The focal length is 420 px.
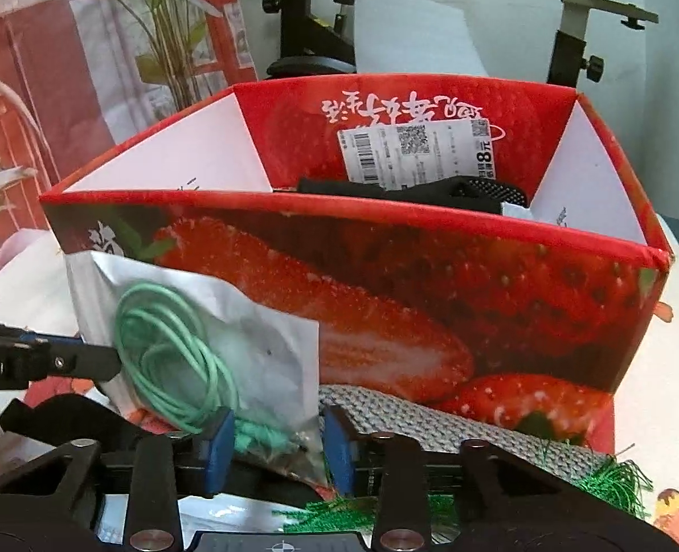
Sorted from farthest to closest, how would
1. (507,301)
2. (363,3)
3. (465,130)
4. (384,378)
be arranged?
1. (363,3)
2. (465,130)
3. (384,378)
4. (507,301)

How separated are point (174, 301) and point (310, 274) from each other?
0.195 feet

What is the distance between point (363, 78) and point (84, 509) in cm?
34.0

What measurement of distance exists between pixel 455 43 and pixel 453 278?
3.195ft

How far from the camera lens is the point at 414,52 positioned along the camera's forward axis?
84.7 cm

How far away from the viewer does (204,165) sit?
339 millimetres

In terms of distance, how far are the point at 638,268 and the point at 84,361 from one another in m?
0.233

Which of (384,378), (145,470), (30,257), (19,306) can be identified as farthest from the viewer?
(30,257)

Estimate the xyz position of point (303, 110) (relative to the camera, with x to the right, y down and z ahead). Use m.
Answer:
(-0.028, -0.147, 0.358)

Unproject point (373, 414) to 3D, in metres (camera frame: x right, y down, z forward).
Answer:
(0.015, 0.057, 0.170)

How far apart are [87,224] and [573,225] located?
25.7 cm

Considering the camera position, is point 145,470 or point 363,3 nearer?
point 145,470

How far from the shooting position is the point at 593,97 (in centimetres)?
90.4

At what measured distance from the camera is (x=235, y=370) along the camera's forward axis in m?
0.161

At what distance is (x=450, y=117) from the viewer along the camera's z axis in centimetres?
31.2

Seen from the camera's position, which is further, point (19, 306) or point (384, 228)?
point (19, 306)

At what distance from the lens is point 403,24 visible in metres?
0.835

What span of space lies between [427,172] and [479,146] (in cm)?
5.1

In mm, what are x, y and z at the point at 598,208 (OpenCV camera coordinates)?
(122, -34, 171)

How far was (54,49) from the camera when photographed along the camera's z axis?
0.433 metres

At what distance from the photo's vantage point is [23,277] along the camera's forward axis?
1.296 feet

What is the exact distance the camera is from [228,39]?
0.744 metres

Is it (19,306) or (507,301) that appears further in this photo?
(19,306)
